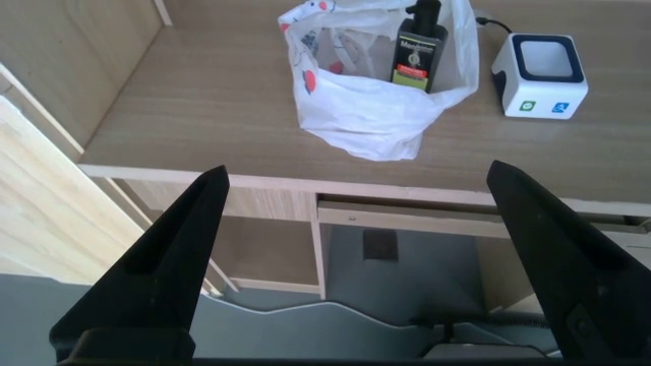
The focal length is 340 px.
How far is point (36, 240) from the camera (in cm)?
72.8
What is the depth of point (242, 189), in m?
0.47
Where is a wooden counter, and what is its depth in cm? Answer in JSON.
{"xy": [203, 132], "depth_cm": 46.0}
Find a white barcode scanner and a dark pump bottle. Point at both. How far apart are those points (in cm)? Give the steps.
White barcode scanner: pixel (538, 70), depth: about 44.7 cm
Dark pump bottle: pixel (416, 56), depth: about 44.3 cm
Gap across the image: about 16.5 cm
Depth gap = 44.7 - 44.3 = 0.4 cm
Straight-line distance = sqrt(gap across the image^2 + depth gap^2) = sqrt(16.5^2 + 0.4^2) = 16.5 cm
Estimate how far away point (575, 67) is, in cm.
44.7
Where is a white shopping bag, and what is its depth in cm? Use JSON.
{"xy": [355, 116], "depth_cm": 39.3}
